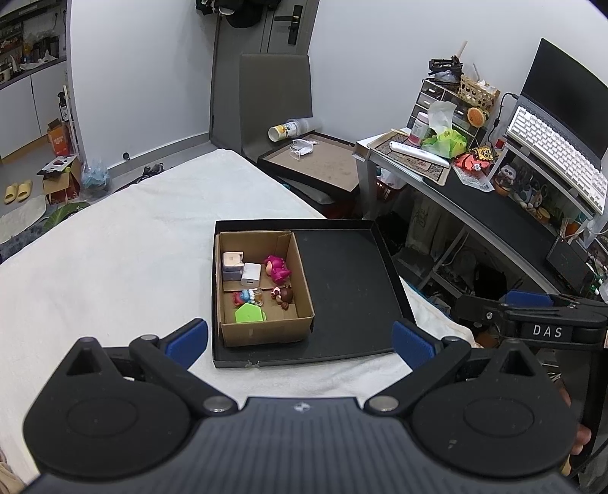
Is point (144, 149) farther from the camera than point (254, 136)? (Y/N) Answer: Y.
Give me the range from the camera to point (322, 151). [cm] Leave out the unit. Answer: 107.8
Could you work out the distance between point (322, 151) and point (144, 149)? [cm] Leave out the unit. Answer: 116.2
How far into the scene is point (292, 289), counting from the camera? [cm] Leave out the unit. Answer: 55.8
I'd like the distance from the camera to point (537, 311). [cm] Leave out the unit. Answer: 13.6
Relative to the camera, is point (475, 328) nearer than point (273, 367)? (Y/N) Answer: N.
